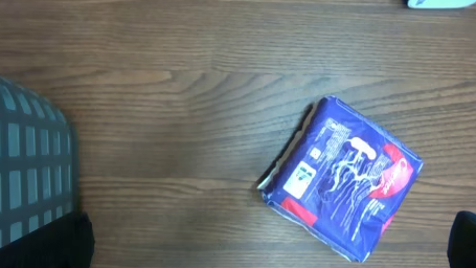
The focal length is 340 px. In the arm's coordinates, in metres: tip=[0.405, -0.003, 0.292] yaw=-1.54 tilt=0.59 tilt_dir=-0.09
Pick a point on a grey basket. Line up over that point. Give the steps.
Grey basket: pixel (2, 135)
Going straight down, the gripper lands at: (243, 173)
Gap right in the picture ≈ -0.168 m
Gap up in the picture ≈ 0.033 m
Picture right, in the arm's axes = (cos(yaw), sin(yaw)) = (cos(-1.54), sin(-1.54)) = (0.031, -1.000)
Picture up, in the arm's axes = (-sin(yaw), cos(yaw)) = (1.000, 0.031)
Move = gap right × picture right + gap up × picture up = -0.168 × (0.031, -1.000) + 0.033 × (1.000, 0.031) = (0.028, 0.169) m
New position = tip + move = (0.405, -0.003) + (0.028, 0.169) = (0.433, 0.166) m
Distance to move = √(0.028² + 0.169²) = 0.171 m
Already lined up (within 0.02 m)? 0.171 ≥ 0.02, so no
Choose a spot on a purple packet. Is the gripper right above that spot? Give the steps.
Purple packet: pixel (337, 185)
Going straight down, the gripper lands at: (243, 173)
Gap right in the picture ≈ 0.092 m
Gap up in the picture ≈ -0.008 m
Picture right, in the arm's axes = (cos(yaw), sin(yaw)) = (cos(-1.54), sin(-1.54)) = (0.031, -1.000)
Picture up, in the arm's axes = (-sin(yaw), cos(yaw)) = (1.000, 0.031)
Move = gap right × picture right + gap up × picture up = 0.092 × (0.031, -1.000) + (-0.008) × (1.000, 0.031) = (-0.005, -0.092) m
New position = tip + move = (0.405, -0.003) + (-0.005, -0.092) = (0.400, -0.095) m
Distance to move = √((-0.005)² + (-0.092)²) = 0.092 m
Lined up (within 0.02 m)? 0.092 ≥ 0.02, so no
